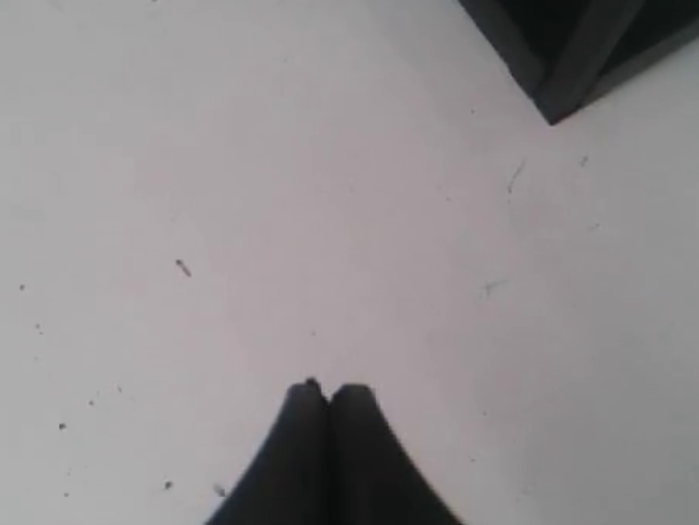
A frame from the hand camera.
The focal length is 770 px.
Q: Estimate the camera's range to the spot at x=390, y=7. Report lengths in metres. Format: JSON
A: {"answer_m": 0.301}
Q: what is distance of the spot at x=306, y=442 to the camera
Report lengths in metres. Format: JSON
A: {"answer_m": 0.096}
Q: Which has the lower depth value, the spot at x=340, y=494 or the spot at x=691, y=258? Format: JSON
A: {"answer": "spot at x=340, y=494"}
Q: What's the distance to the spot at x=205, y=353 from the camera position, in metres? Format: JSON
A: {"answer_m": 0.262}
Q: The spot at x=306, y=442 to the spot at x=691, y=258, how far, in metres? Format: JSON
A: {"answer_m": 0.211}
